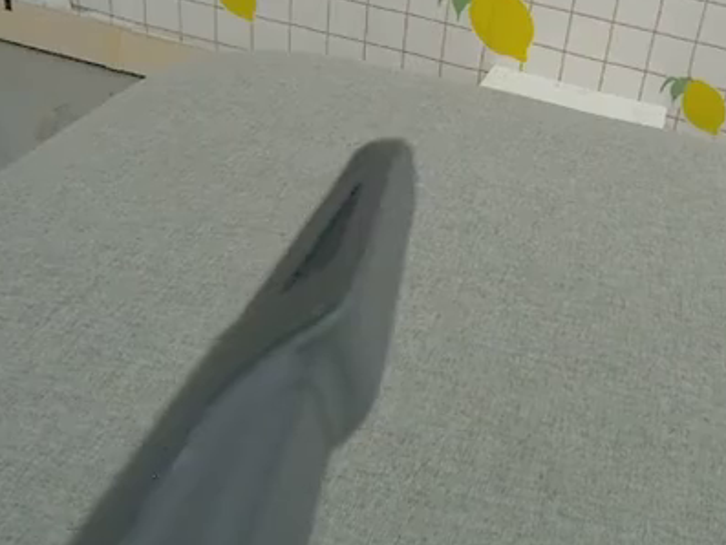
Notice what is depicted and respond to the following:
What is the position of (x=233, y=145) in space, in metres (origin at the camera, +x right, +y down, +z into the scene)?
(-0.066, -0.067, 0.484)

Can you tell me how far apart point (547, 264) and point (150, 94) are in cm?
27.2

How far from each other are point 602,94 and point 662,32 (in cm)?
10.9

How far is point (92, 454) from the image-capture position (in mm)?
327

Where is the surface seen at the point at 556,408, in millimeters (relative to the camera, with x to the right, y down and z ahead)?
(71, 50, 334)

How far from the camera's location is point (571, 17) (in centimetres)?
99.2

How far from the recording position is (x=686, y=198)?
0.447m

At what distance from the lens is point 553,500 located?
305mm

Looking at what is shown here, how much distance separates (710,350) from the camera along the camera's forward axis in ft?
1.159

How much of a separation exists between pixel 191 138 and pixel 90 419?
19.6cm

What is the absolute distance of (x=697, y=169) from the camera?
0.474m

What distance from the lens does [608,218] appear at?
42.6cm

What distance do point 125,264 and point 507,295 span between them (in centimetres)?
16.0

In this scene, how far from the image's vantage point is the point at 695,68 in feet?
3.175

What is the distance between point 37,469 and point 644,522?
0.195m

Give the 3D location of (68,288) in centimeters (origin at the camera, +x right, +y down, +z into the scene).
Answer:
(-11.5, 0.4, 39.4)

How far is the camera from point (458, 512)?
0.304 m
